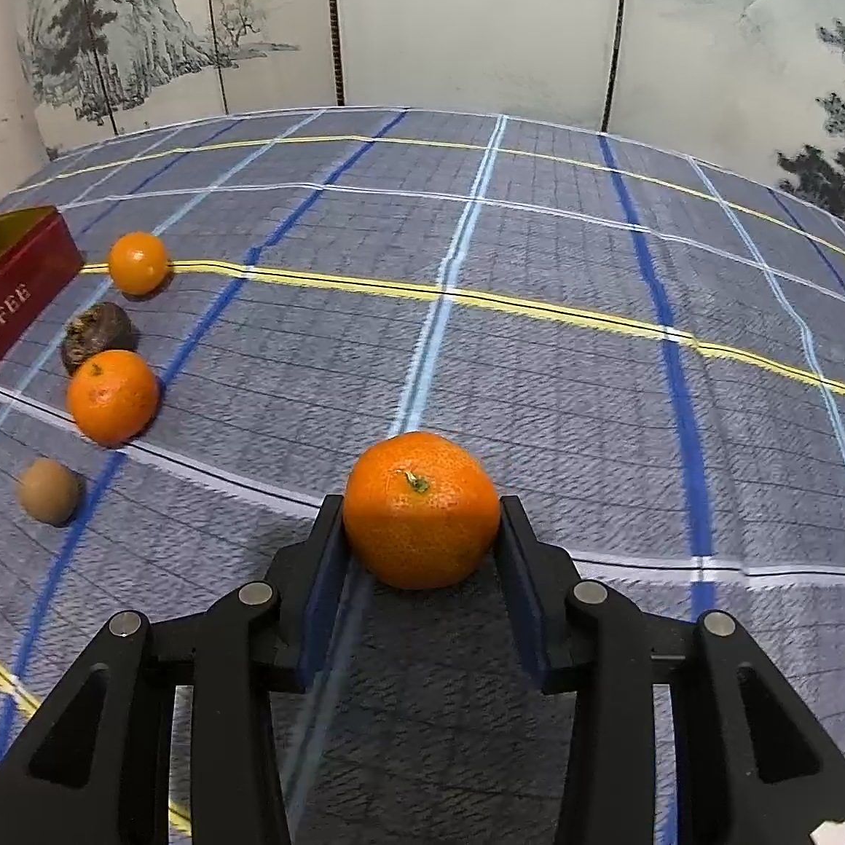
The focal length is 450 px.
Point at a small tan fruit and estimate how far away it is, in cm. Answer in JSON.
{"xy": [49, 488], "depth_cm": 11.1}
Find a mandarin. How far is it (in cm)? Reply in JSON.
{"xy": [421, 508], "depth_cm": 9.8}
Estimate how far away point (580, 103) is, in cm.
62.0
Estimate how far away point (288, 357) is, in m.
0.175
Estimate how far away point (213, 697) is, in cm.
4.9
